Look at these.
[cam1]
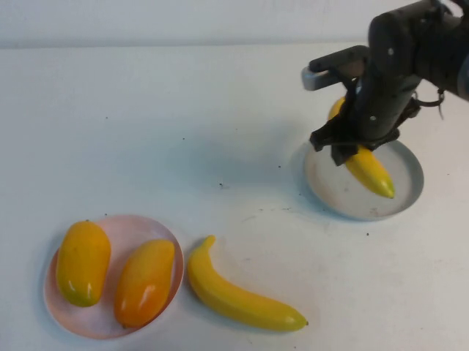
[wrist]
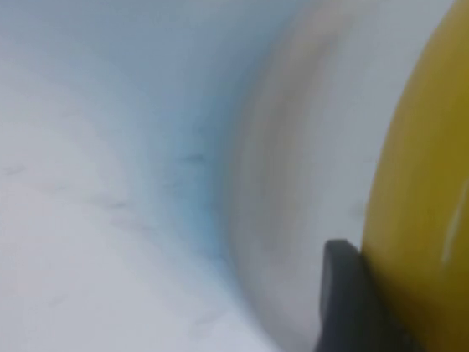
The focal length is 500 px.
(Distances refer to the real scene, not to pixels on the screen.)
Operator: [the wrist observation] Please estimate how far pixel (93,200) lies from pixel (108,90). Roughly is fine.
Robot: Roughly 4 cm.
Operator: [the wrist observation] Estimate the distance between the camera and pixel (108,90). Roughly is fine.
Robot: Maybe 20 cm.
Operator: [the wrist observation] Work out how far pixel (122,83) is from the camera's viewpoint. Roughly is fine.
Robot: 20 cm from the camera.
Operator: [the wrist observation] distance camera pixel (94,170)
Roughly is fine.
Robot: 20 cm.
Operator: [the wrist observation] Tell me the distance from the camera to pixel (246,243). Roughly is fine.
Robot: Depth: 21 cm.
